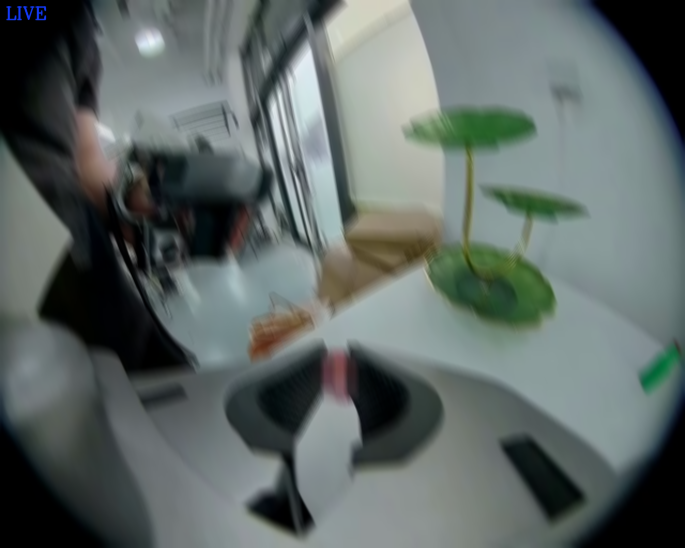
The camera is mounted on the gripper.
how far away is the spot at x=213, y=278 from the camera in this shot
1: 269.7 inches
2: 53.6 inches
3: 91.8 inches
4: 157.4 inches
3
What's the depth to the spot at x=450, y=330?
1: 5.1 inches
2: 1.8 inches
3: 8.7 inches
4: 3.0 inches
3
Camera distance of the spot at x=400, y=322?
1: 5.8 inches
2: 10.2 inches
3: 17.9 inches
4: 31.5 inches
2
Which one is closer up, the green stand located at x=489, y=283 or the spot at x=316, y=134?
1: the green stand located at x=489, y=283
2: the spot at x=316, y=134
1
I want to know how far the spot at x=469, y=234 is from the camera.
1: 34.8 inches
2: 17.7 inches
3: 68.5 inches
2
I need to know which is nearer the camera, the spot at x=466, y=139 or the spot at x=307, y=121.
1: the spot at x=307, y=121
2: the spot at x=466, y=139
2
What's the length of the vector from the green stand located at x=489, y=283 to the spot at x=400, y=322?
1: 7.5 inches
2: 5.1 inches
1
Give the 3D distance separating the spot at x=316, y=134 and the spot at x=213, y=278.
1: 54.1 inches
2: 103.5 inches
2
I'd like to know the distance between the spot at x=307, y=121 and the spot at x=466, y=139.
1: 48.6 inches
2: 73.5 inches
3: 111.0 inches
2
